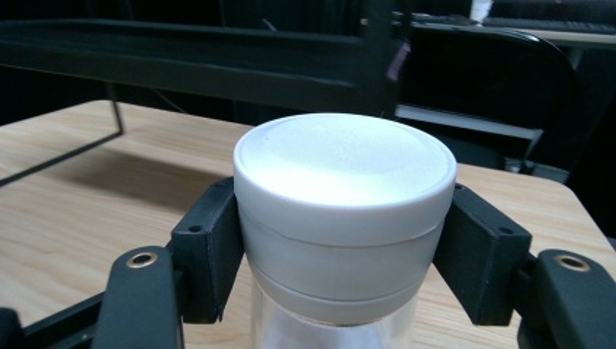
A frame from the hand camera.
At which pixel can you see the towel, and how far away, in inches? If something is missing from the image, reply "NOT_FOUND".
NOT_FOUND

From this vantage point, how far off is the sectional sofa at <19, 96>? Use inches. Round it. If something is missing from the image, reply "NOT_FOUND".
NOT_FOUND

Locate the lid and estimate the distance from the camera (inches). If something is missing from the image, reply "NOT_FOUND".
<345, 181>, 3 in

Give me the depth of pixel <377, 294>. Use inches. Round it.
3 in

